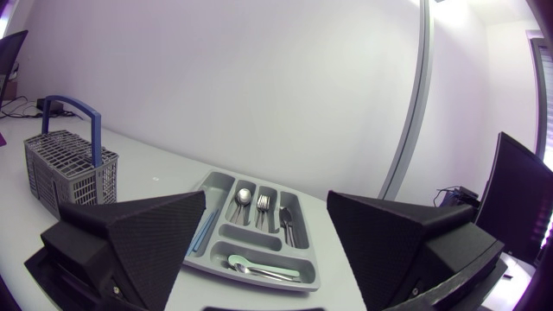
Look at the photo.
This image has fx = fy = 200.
Prompt: Would the spot at <109, 142> be more than 42 cm from the camera in this shot?
[A] No [B] Yes
Response: B

Prompt: Would the spot at <185, 219> be more than 20 cm from the camera in this shot?
[A] Yes [B] No
Response: B

Prompt: Would the spot at <370, 169> be more than 200 cm from the camera in this shot?
[A] Yes [B] No
Response: B

Prompt: Would the spot at <322, 84> be more than 110 cm from the camera in this shot?
[A] No [B] Yes
Response: A

Prompt: Would the spot at <166, 26> be more than 200 cm from the camera in this shot?
[A] No [B] Yes
Response: A

Prompt: Would the spot at <384, 103> be more than 200 cm from the camera in this shot?
[A] Yes [B] No
Response: B

Prompt: So how far away from us is the spot at <117, 71> in this picture?
[A] 34.4 cm [B] 261.3 cm [C] 67.7 cm [D] 133.0 cm
Response: C

Prompt: How far is the spot at <117, 71> from the spot at <322, 84>?
[A] 44.8 cm [B] 94.1 cm
Response: B

